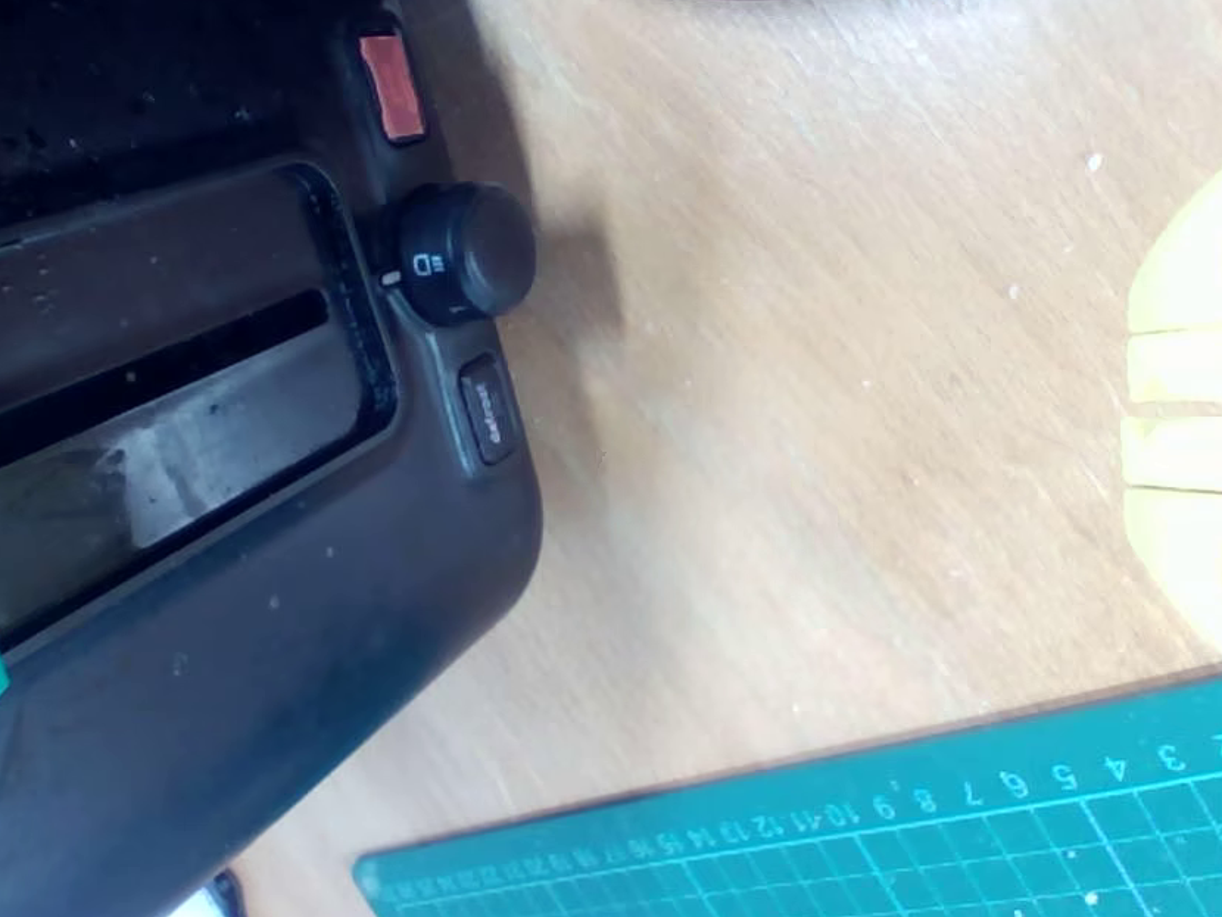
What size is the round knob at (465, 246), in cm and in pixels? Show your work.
Physical size ≈ 3.4 cm
Edges: (454, 186), (479, 317)
Size in pixels = sqrt((479 - 454)^2 + (317 - 186)^2) = 133 px
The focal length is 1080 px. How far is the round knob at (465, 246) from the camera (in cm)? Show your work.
Distance = focal length * physical size / size in pixels = 1080 * 3.4 / 133 = 27.6 cm
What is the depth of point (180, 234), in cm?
23.1
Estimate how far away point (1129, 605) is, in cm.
28.4
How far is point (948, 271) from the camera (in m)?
0.282
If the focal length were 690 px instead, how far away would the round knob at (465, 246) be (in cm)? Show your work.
Distance = focal length * physical size / size in pixels = 690 * 3.4 / 133 = 17.6 cm
